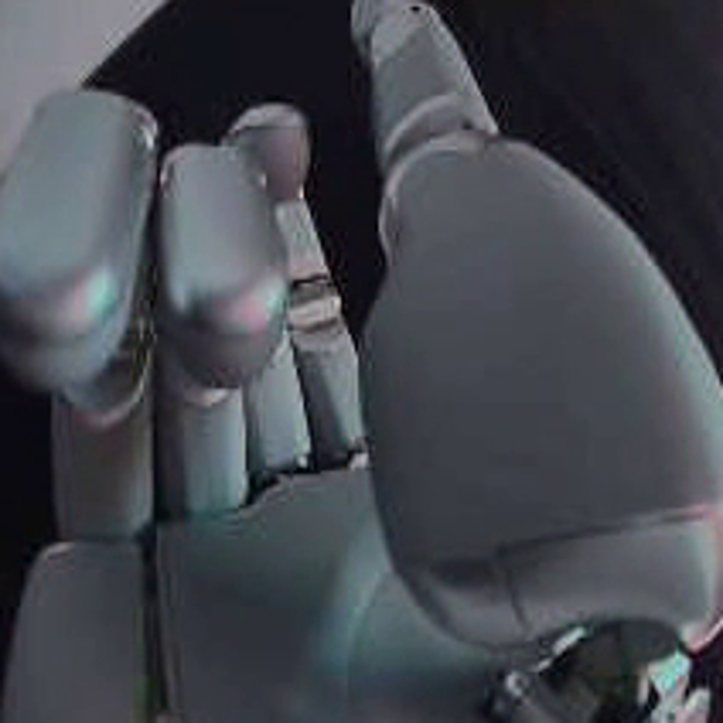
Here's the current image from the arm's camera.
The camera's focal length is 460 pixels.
> So how far is the surface at (x=144, y=1) from the surface at (x=711, y=86)?
It comes to 78.5 in.
> So how far is the surface at (x=496, y=42) from the surface at (x=659, y=134)?
It comes to 25.6 in.
> So how far is the surface at (x=550, y=8) from the surface at (x=646, y=39)?
It comes to 19.8 in.
> From the camera's point of view, which is nearer: the surface at (x=144, y=1) or the surface at (x=659, y=134)?
The surface at (x=144, y=1).
> The surface at (x=550, y=8) — depth?
Approximately 38.1 in.
> What is the distance between the camera and the surface at (x=690, y=28)?
I'd say 52.8 in.
> Tell me how far into the scene the surface at (x=646, y=39) sits, measured from the camera.
45.7 in or so.
> I need to know which is nearer the camera, the surface at (x=496, y=42) or the surface at (x=711, y=86).
the surface at (x=496, y=42)
